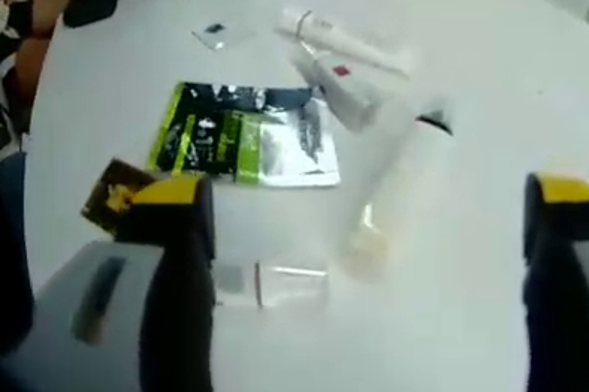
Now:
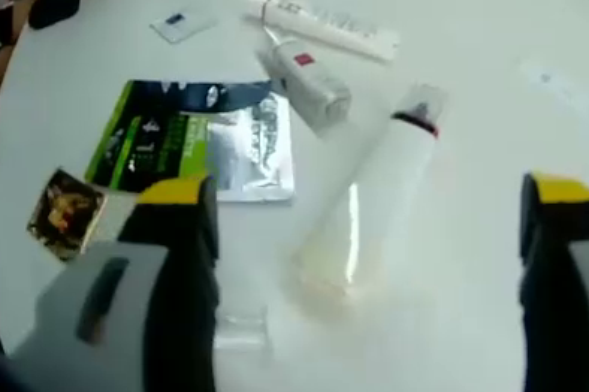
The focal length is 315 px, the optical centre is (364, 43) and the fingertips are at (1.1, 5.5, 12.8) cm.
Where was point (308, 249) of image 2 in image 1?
[353, 225]
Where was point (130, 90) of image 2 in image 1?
[182, 91]
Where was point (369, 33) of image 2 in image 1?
[393, 50]
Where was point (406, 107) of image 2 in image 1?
[426, 112]
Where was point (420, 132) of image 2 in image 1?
[439, 132]
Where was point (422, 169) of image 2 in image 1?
[441, 162]
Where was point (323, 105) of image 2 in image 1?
[359, 110]
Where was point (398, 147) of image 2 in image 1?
[420, 145]
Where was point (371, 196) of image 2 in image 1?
[400, 185]
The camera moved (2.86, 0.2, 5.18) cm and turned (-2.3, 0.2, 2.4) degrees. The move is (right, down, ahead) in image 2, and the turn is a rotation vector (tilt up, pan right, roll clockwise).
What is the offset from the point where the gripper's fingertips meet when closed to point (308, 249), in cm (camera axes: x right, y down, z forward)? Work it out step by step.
Same point in image 1: (353, 225)
Lens distortion: too large to triangulate
Depth by eye: about 13.7 cm
Right of the camera: about -2.9 cm
Down from the camera: about 10.7 cm
Offset = (right, down, depth) - fingertips = (-2.9, 10.7, 13.7) - (1.1, 5.5, 12.8) = (-4.0, 5.2, 0.9) cm
Between the fingers? no
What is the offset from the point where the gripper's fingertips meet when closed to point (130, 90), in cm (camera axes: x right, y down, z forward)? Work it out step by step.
Same point in image 1: (182, 91)
Lens distortion: too large to triangulate
Depth by eye: about 22.4 cm
Right of the camera: about -21.0 cm
Down from the camera: about 4.2 cm
Offset = (right, down, depth) - fingertips = (-21.0, 4.2, 22.4) - (1.1, 5.5, 12.8) = (-22.1, -1.3, 9.6) cm
Between the fingers? no
